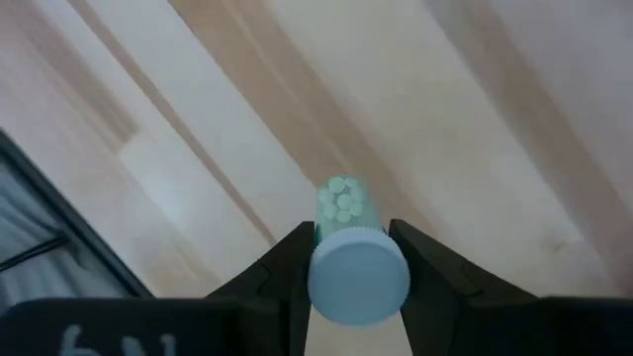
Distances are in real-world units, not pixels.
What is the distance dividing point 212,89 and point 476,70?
0.12 meters

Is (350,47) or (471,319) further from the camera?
(350,47)

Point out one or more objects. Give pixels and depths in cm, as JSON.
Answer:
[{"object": "white cap", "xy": [358, 282], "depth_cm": 7.7}, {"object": "pale green medicine bottle", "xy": [343, 203], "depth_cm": 9.9}]

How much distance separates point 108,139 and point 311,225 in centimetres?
14.9

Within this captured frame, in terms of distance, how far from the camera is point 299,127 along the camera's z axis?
0.514ft

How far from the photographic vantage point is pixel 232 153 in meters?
0.17

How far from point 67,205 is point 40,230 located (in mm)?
40

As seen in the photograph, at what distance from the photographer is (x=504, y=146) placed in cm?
14.0

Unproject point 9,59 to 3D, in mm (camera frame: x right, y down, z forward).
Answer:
(-174, -67, 178)

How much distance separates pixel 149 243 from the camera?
204mm

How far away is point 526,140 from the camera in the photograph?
0.14m

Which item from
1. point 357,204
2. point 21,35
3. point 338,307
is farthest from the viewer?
point 21,35

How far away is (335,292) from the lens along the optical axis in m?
0.08

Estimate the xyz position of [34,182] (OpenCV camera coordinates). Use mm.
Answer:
(-184, 2, 204)

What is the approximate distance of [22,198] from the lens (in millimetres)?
211

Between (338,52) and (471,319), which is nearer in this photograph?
(471,319)

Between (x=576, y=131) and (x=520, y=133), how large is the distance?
0.02m

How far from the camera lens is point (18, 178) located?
205 millimetres
